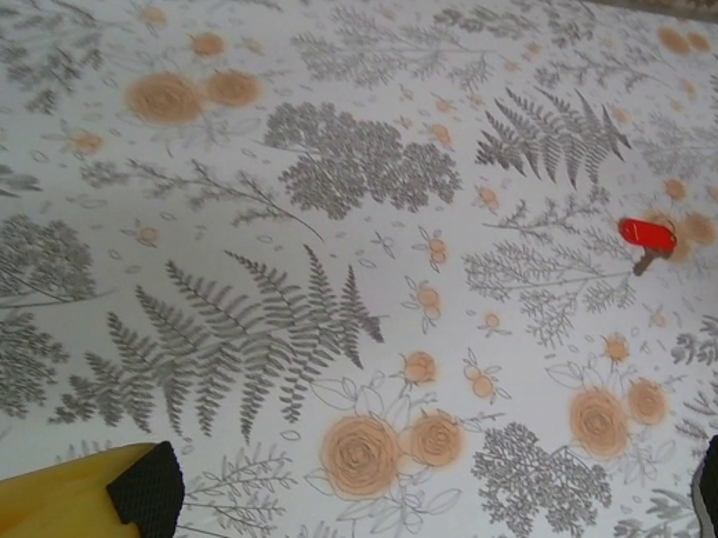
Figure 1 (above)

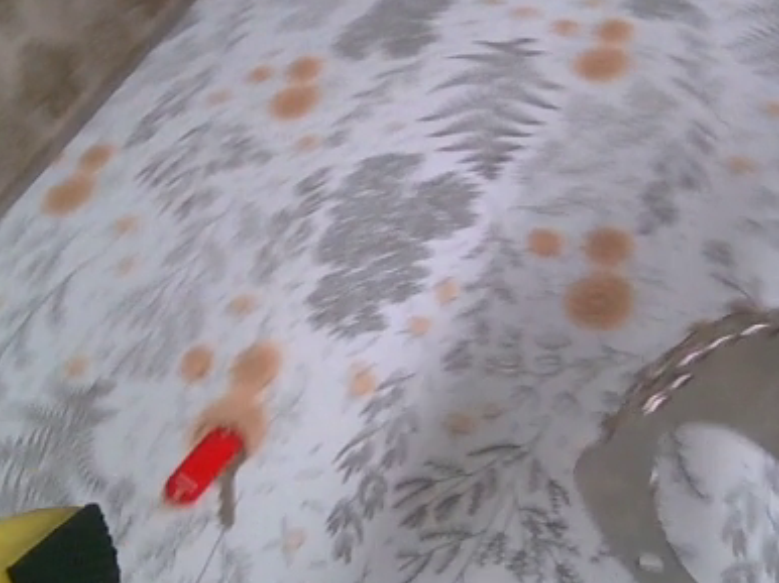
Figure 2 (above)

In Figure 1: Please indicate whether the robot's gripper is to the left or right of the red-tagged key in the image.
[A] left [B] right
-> [A]
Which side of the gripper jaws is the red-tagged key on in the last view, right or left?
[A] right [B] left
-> [B]
